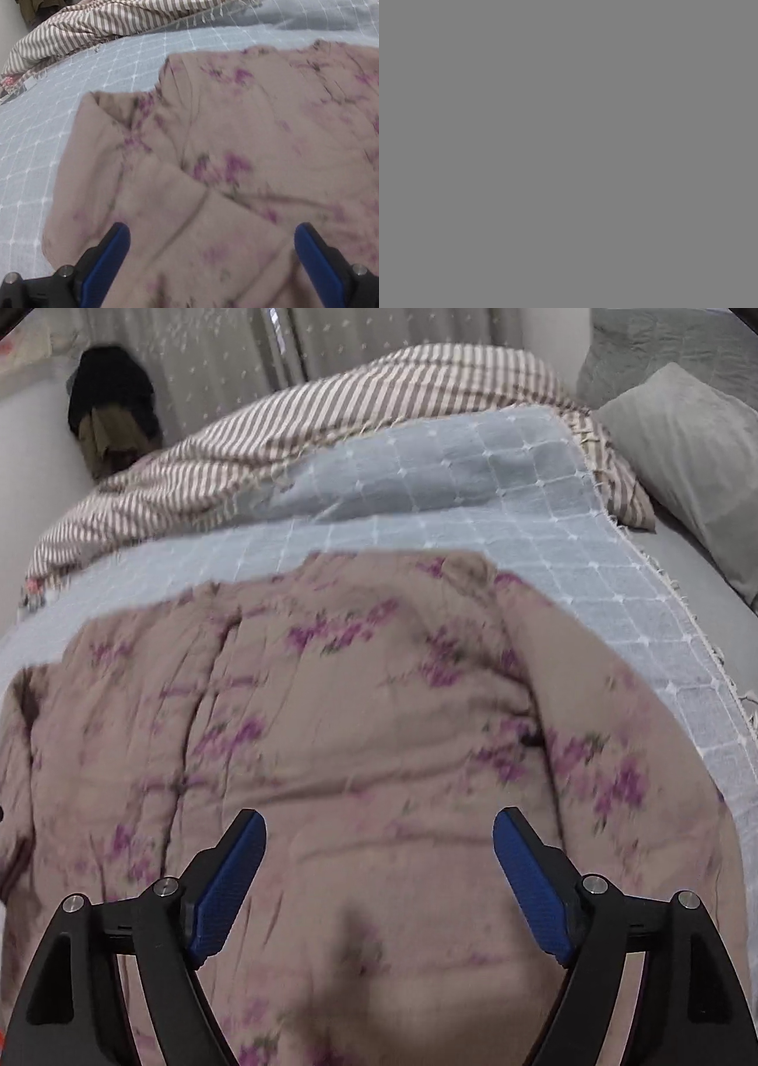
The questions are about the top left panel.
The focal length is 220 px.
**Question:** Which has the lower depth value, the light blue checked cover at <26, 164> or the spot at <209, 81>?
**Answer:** the spot at <209, 81>

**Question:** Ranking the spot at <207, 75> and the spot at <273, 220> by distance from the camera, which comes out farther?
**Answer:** the spot at <207, 75>

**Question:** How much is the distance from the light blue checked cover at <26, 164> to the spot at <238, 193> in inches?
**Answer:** approx. 14.9 inches

